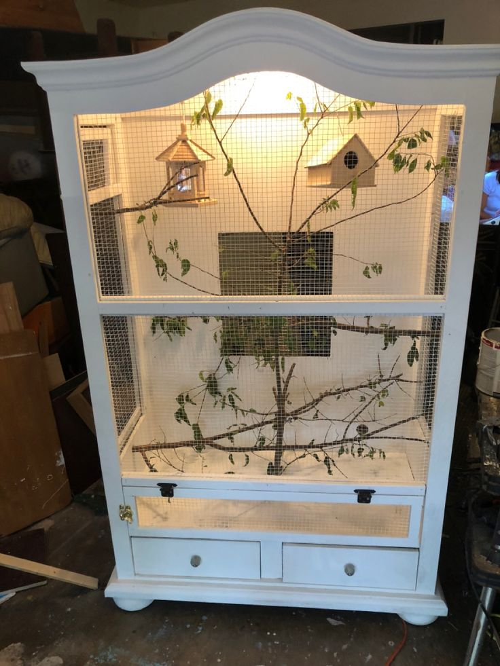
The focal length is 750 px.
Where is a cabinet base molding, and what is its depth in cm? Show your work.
Position in the image: (273, 595)
Edges: (107, 586), (447, 608)
Apparent span = √((447 - 107)² + (608 - 586)²) = 341 px
True span ≈ 105.8 cm
Depth = focal length × true span / apparent span = 750 × 105.8 / 341 = 232.7 cm
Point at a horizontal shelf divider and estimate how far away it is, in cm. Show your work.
Position in the image: (272, 305)
Edges: (98, 305), (443, 308)
Apparent span = √((443 - 98)² + (308 - 305)²) = 345 px
True span ≈ 93.4 cm
Depth = focal length × true span / apparent span = 750 × 93.4 / 345 = 203.0 cm
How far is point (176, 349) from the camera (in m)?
2.441
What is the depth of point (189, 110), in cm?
213.7
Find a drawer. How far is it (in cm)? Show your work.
Position in the image: (350, 566)
Edges: (283, 563), (415, 569)
Apparent span = √((415 - 283)² + (569 - 563)²) = 132 px
True span ≈ 40.5 cm
Depth = focal length × true span / apparent span = 750 × 40.5 / 132 = 230.1 cm
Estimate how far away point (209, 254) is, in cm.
233.6
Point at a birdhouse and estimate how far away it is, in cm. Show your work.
Position in the image: (186, 171)
Edges: (181, 123), (191, 205)
Apparent span = √((191 - 181)² + (205 - 123)²) = 83 px
True span ≈ 23.3 cm
Depth = focal length × true span / apparent span = 750 × 23.3 / 83 = 210.5 cm
